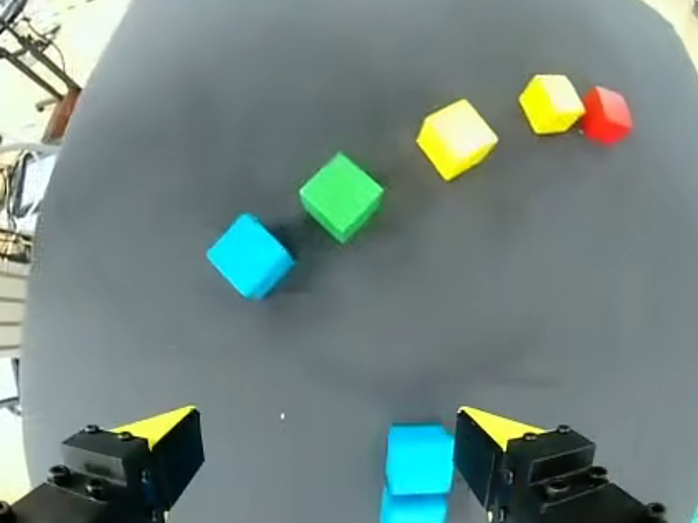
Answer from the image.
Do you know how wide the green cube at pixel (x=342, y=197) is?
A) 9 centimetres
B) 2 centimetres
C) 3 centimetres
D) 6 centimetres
C)
